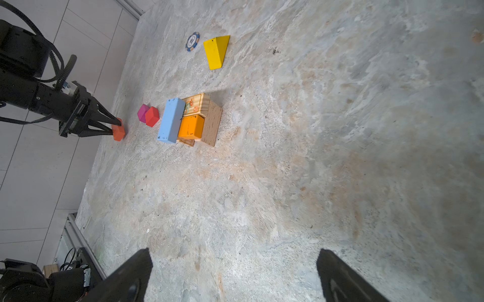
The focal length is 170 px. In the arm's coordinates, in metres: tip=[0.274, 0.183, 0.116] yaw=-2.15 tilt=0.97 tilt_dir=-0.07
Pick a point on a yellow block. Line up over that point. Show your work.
Yellow block: pixel (215, 45)
Going straight down, the gripper lands at: (289, 243)
Error right in the image ≈ -0.077 m
Error up in the image ≈ 0.278 m
Image right, in the arm's axes = (cos(yaw), sin(yaw)) = (cos(-2.15), sin(-2.15)) = (-0.547, -0.837)
Image up, in the arm's axes = (-sin(yaw), cos(yaw)) = (0.837, -0.547)
Move = error right * image right + error up * image up = -0.077 * (-0.547, -0.837) + 0.278 * (0.837, -0.547) = (0.275, -0.088) m
Goal = tip + move = (0.274, 0.183) + (0.275, -0.088) = (0.549, 0.095) m
Distance to move = sqrt(0.275^2 + (-0.088)^2) = 0.289 m
Already lined up (within 0.02 m)? 0.289 >= 0.02, so no
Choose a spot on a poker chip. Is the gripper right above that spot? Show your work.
Poker chip: pixel (194, 38)
Going straight down, the gripper lands at: (289, 243)
Error right in the image ≈ -0.155 m
Error up in the image ≈ 0.372 m
Image right, in the arm's axes = (cos(yaw), sin(yaw)) = (cos(-2.15), sin(-2.15)) = (-0.547, -0.837)
Image up, in the arm's axes = (-sin(yaw), cos(yaw)) = (0.837, -0.547)
Move = error right * image right + error up * image up = -0.155 * (-0.547, -0.837) + 0.372 * (0.837, -0.547) = (0.396, -0.074) m
Goal = tip + move = (0.274, 0.183) + (0.396, -0.074) = (0.670, 0.109) m
Distance to move = sqrt(0.396^2 + (-0.074)^2) = 0.403 m
Lined up (within 0.02 m)? 0.403 >= 0.02, so no
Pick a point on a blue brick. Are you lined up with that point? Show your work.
Blue brick: pixel (175, 104)
Going straight down, the gripper lands at: (289, 243)
Error right in the image ≈ -0.122 m
Error up in the image ≈ 0.171 m
Image right, in the arm's axes = (cos(yaw), sin(yaw)) = (cos(-2.15), sin(-2.15)) = (-0.547, -0.837)
Image up, in the arm's axes = (-sin(yaw), cos(yaw)) = (0.837, -0.547)
Move = error right * image right + error up * image up = -0.122 * (-0.547, -0.837) + 0.171 * (0.837, -0.547) = (0.210, 0.009) m
Goal = tip + move = (0.274, 0.183) + (0.210, 0.009) = (0.484, 0.192) m
Distance to move = sqrt(0.210^2 + 0.009^2) = 0.210 m
Lined up (within 0.02 m)? 0.210 >= 0.02, so no
